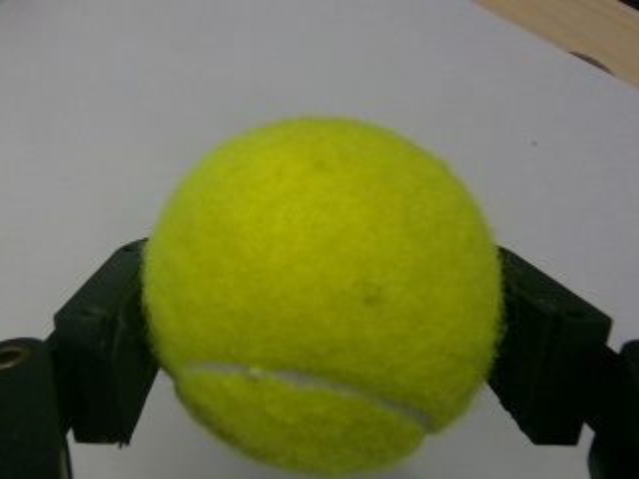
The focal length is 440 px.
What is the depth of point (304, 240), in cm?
6.2
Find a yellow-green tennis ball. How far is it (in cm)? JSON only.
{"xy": [322, 266], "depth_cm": 6.1}
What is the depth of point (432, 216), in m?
0.07
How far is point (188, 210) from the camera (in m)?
0.07
